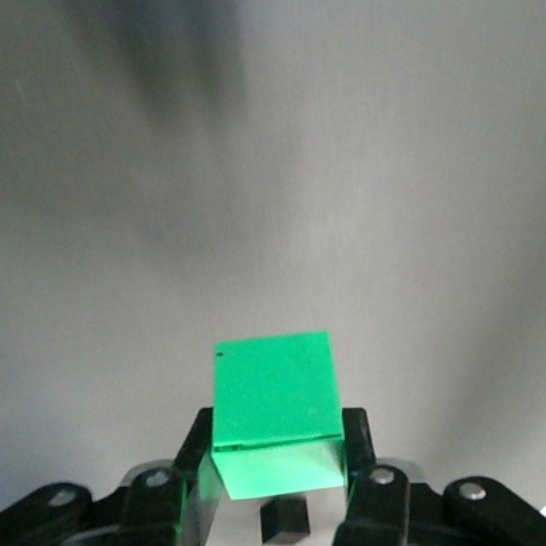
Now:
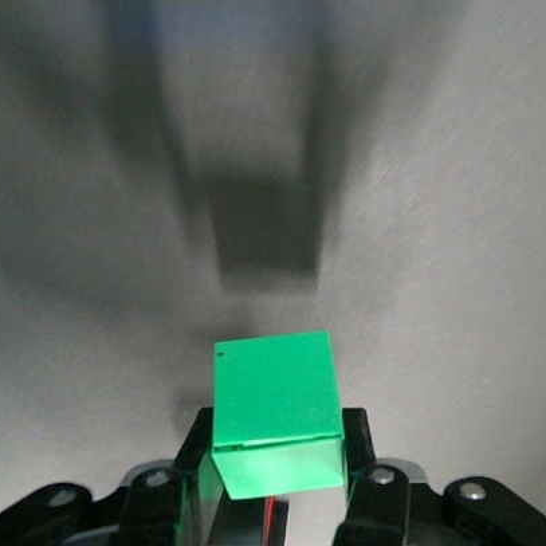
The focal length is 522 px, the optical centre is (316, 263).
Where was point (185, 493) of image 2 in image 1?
on the gripper
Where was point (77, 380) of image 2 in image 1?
hidden
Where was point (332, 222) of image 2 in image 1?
hidden
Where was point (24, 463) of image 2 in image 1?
hidden
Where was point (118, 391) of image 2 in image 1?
hidden
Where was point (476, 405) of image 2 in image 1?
hidden
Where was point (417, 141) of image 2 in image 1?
hidden
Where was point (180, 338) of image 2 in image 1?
hidden
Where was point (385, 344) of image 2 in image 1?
hidden
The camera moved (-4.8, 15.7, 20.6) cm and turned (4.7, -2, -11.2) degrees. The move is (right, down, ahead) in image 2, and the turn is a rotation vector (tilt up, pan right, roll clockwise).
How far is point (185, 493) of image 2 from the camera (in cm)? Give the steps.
Match in image 1: it moves with the camera, so can't triangulate
Depth by eye ≈ 11.7 cm
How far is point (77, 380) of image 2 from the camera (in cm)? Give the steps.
Match in image 1: hidden, so can't triangulate
Depth by eye ≈ 23.3 cm
